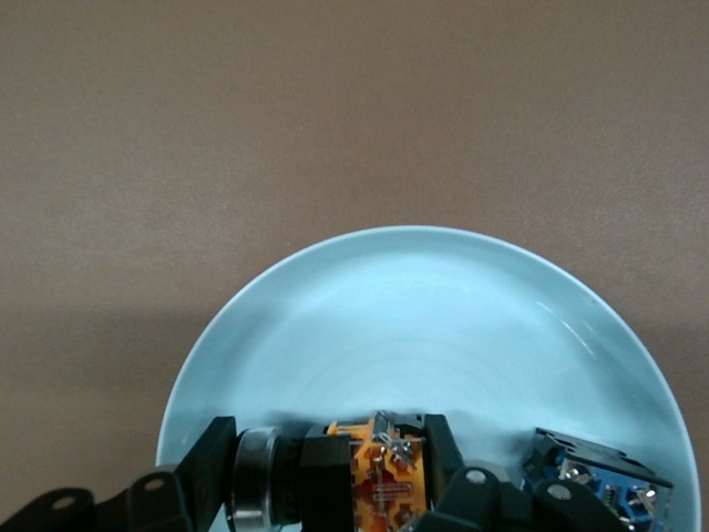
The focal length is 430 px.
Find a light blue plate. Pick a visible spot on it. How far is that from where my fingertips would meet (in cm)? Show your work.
Where the fingertips would meet: pixel (331, 433), depth ≈ 16.4 cm
Light blue plate: pixel (451, 321), depth ≈ 16.1 cm
Forward = object depth - fingertip depth = 16.1 - 16.4 = -0.3 cm
Right of the fingertips ≈ 4.5 cm
Down from the fingertips ≈ -4.3 cm
Straight-line distance = sqrt(forward^2 + right^2 + down^2) = sqrt((-0.3)^2 + 4.5^2 + (-4.3)^2) = 6.2 cm
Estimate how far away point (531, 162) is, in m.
0.164
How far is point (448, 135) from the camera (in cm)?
16.8
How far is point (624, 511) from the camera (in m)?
0.130
